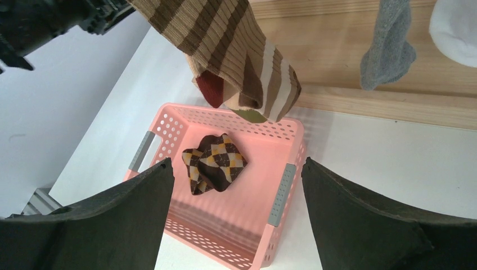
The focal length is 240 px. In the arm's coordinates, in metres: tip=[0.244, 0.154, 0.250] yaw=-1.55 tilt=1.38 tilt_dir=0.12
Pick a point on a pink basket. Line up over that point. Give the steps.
Pink basket: pixel (227, 222)
Where the gripper would land: (315, 216)
Offset right in the picture: about -0.143 m
Offset up in the picture: about -0.001 m
Picture right, in the arm's axes = (cos(yaw), sin(yaw)) = (cos(-1.55), sin(-1.55)) = (0.021, -1.000)
Picture up, in the arm's axes = (-sin(yaw), cos(yaw)) = (1.000, 0.021)
Move = offset right * picture right + offset up * picture up = -0.143 * (0.021, -1.000) + (-0.001) * (1.000, 0.021) = (-0.004, 0.143) m
New position = tip + move = (0.244, 0.154) + (-0.004, 0.143) = (0.240, 0.297) m
Length of the move = sqrt((-0.004)^2 + 0.143^2) = 0.143 m
Lined up already (within 0.02 m)? 0.143 >= 0.02, so no
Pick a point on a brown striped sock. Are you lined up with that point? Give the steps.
Brown striped sock: pixel (209, 27)
Where the gripper would land: (315, 216)
Offset right in the picture: about -0.008 m
Offset up in the picture: about 0.091 m
Picture right, in the arm's axes = (cos(yaw), sin(yaw)) = (cos(-1.55), sin(-1.55)) = (0.021, -1.000)
Picture up, in the arm's axes = (-sin(yaw), cos(yaw)) = (1.000, 0.021)
Move = offset right * picture right + offset up * picture up = -0.008 * (0.021, -1.000) + 0.091 * (1.000, 0.021) = (0.091, 0.010) m
New position = tip + move = (0.244, 0.154) + (0.091, 0.010) = (0.335, 0.164) m
Length of the move = sqrt(0.091^2 + 0.010^2) = 0.092 m
Lined up (within 0.02 m)? 0.092 >= 0.02, so no
